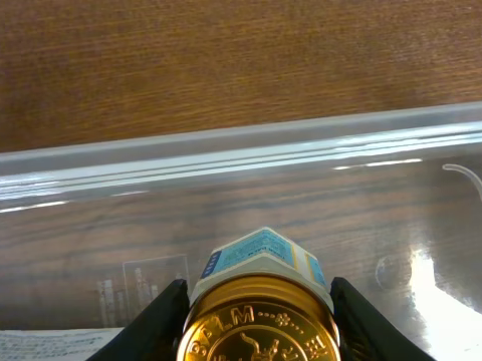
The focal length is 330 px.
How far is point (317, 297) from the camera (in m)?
0.081
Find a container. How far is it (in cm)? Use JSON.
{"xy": [79, 224], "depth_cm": 15.3}
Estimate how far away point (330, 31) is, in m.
0.163
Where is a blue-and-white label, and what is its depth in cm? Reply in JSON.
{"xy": [263, 242], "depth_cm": 10.6}
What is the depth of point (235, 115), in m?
0.159
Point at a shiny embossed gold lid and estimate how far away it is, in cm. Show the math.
Pixel: (260, 320)
Edges: (189, 317), (331, 317)
Span in pixels = 331 − 189 = 142 px
Actual span ≈ 3.3 cm
Distance from the camera = focal length × actual span ÷ span in pixels = 330 × 3.3 ÷ 142 = 7.7 cm
